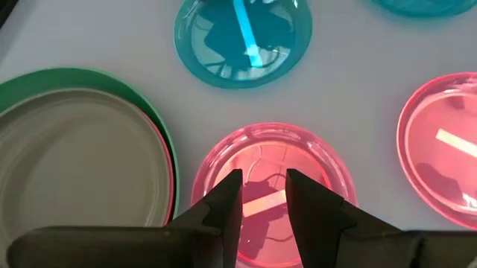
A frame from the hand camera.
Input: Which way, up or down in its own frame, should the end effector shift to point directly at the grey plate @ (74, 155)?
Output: down
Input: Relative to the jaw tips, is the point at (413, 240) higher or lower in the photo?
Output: lower
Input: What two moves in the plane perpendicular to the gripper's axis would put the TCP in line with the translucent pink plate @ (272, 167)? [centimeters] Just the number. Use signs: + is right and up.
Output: (1.9, -5.1)
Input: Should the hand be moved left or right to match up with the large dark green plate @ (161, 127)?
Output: left
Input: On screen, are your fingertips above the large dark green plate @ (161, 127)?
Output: no
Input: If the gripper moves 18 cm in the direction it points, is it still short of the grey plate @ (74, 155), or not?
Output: no
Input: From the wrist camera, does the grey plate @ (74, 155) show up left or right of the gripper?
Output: left
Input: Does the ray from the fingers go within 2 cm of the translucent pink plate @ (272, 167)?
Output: no
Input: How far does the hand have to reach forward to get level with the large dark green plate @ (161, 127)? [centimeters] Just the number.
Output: 12.1
